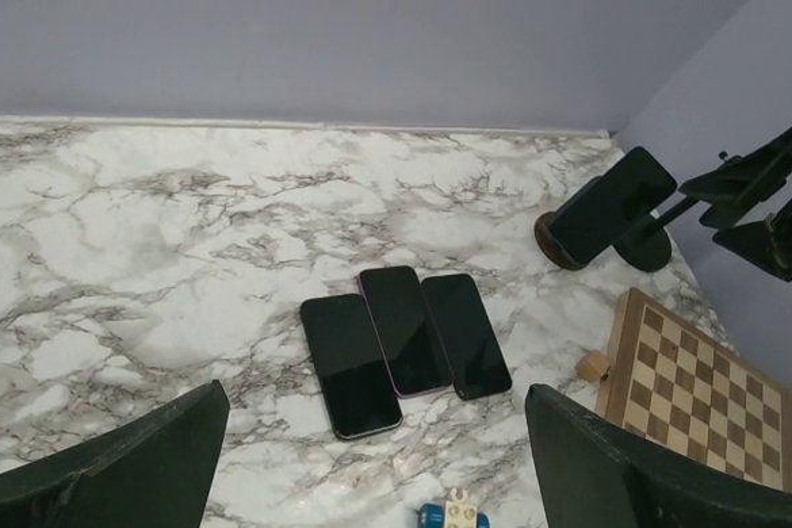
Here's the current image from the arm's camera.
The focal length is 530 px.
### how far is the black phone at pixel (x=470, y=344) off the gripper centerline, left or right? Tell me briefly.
0.087 m to the right, roughly.

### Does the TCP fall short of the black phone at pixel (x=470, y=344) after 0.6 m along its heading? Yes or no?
No.

